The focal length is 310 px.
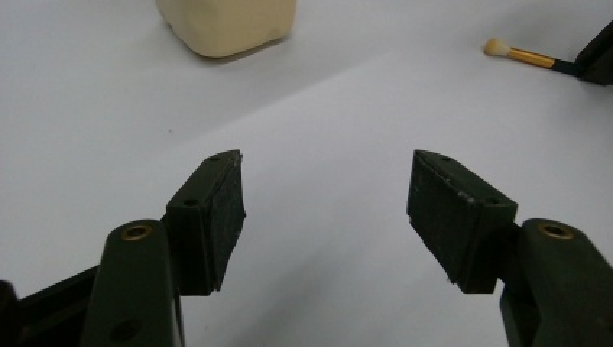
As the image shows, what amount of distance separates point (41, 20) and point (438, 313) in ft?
1.002

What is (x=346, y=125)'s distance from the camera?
19.3cm

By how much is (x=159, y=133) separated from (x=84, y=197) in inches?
1.91

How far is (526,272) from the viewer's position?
0.210ft

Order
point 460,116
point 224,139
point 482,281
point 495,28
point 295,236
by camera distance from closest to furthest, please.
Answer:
point 482,281 < point 295,236 < point 224,139 < point 460,116 < point 495,28

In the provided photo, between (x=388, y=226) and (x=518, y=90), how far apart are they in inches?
6.56

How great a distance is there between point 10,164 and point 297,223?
14.2 cm

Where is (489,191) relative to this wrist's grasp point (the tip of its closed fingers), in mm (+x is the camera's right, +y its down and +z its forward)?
(36, 3, -34)

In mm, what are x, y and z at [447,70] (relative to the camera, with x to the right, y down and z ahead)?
(107, -79, 238)

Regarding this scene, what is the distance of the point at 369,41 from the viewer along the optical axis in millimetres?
248

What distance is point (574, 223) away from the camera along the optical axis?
0.171 metres

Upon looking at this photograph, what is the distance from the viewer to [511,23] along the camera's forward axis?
29.1 cm

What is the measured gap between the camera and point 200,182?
8.2cm

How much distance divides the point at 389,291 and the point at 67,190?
15.7 centimetres

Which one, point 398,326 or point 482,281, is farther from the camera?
point 398,326

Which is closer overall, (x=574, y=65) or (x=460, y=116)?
(x=460, y=116)

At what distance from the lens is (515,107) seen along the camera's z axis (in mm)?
221

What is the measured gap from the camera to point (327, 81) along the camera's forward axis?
214 millimetres

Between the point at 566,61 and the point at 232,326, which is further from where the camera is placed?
the point at 566,61

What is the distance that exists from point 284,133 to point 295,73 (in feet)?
0.185

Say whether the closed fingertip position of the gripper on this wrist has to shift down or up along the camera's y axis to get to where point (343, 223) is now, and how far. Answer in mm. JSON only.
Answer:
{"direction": "down", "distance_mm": 22}

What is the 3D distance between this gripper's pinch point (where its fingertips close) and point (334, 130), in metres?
0.082

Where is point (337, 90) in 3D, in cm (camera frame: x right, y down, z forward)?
(2.1, -5.6, 21.0)

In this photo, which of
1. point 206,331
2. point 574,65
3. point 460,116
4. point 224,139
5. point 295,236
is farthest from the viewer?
point 574,65

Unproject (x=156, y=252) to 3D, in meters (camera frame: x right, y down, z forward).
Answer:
(-0.030, 0.016, 0.063)

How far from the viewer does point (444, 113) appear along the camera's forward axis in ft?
0.687

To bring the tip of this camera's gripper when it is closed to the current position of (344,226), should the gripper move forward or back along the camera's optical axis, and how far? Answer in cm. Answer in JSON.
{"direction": "forward", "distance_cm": 4.2}
